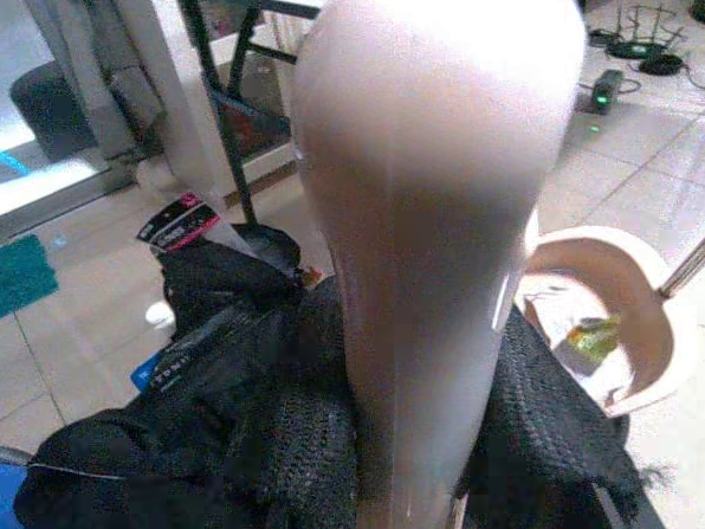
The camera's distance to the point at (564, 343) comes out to 619 millimeters.
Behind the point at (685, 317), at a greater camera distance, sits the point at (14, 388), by 530 millimeters.
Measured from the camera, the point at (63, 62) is 1331 millimeters away.
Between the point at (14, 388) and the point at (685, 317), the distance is 1255 millimeters.
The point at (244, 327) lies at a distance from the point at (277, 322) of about 57 millimeters.
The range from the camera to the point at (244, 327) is 838 millimeters.
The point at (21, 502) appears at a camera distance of 542 millimeters.
